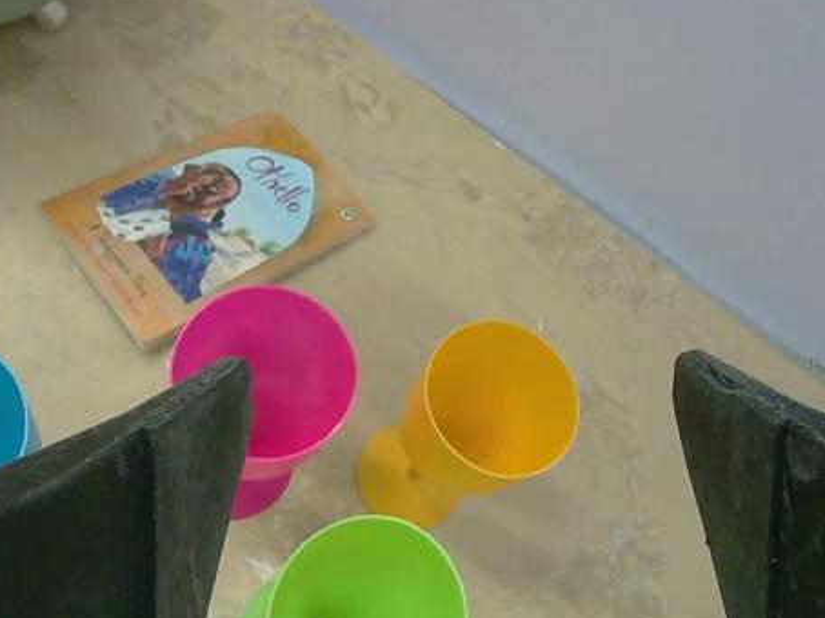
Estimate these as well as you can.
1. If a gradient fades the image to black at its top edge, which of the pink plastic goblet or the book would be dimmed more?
The book
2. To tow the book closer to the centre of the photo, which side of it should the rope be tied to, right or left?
Right
